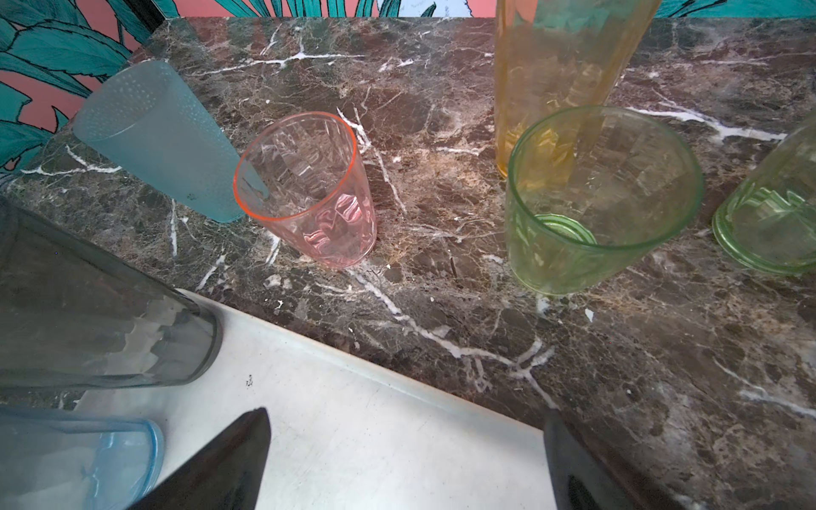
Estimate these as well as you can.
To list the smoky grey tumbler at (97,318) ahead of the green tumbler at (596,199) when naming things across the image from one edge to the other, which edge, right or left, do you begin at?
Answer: Left.
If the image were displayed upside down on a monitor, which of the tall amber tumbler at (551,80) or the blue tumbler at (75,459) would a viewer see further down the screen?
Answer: The tall amber tumbler.
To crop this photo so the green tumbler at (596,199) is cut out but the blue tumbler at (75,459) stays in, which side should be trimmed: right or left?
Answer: Right.
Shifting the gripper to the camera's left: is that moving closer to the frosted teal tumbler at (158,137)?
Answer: Yes.
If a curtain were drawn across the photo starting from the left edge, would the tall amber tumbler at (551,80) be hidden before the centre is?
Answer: No.
